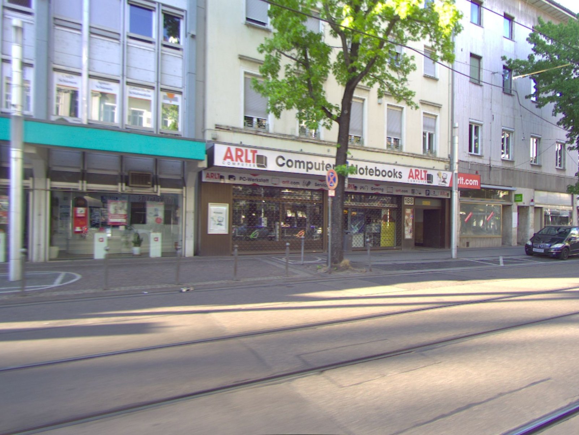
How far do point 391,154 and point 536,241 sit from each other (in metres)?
8.39

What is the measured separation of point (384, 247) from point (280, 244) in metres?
5.92

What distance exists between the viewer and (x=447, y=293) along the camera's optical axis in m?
7.86

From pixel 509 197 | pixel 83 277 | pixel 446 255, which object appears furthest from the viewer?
pixel 509 197

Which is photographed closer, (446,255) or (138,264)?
(138,264)

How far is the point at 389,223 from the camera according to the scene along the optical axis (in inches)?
748

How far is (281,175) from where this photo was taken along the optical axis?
14835mm

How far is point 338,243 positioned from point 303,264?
1.72m

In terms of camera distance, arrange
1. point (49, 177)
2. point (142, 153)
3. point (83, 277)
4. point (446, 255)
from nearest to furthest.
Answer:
point (83, 277)
point (142, 153)
point (49, 177)
point (446, 255)

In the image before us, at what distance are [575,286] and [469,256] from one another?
25.4 ft

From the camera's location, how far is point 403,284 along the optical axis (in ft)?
29.4

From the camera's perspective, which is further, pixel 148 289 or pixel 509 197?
pixel 509 197

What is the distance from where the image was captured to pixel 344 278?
33.8ft

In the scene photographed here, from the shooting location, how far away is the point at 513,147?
2322cm

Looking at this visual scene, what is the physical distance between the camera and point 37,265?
11592mm

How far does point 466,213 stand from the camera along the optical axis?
69.8ft

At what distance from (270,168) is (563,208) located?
25.5 metres

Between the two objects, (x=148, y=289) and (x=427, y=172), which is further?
(x=427, y=172)

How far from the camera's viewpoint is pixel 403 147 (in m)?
18.8

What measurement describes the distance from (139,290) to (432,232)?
17.1 meters

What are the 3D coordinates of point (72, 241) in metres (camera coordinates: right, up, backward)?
(-8.52, -0.91, -14.38)

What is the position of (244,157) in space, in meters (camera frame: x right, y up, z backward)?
(-1.58, 2.06, -12.78)

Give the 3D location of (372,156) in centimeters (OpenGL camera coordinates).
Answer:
(419, 297, -1782)
